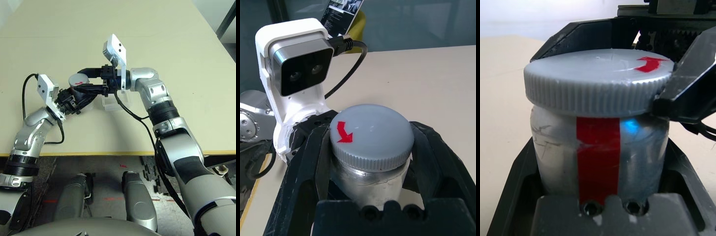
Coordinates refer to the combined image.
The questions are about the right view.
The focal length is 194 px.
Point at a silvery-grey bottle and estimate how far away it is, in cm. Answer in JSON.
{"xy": [597, 148], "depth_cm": 6.5}
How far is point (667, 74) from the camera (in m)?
0.07
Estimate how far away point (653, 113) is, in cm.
6.4
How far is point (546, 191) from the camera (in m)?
0.08
